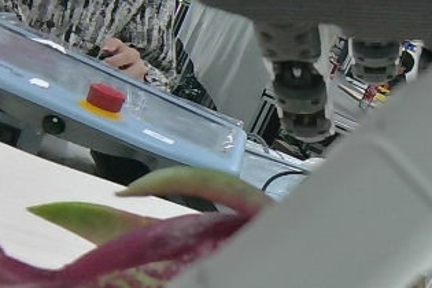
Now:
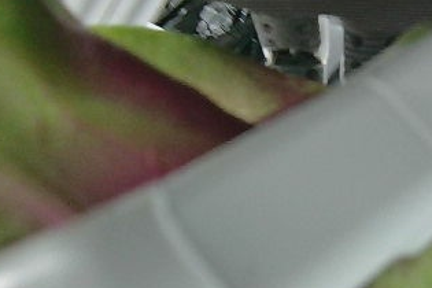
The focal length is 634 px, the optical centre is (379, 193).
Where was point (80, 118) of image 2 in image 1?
out of view
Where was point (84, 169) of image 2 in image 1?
out of view
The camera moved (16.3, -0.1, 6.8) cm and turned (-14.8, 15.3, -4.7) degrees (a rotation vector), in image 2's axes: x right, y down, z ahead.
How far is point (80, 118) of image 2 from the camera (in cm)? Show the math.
In image 1: out of view, so can't triangulate
Estimated depth ≈ 8.0 cm
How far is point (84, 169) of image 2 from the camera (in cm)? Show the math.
In image 1: out of view, so can't triangulate
Estimated depth ≈ 7.9 cm
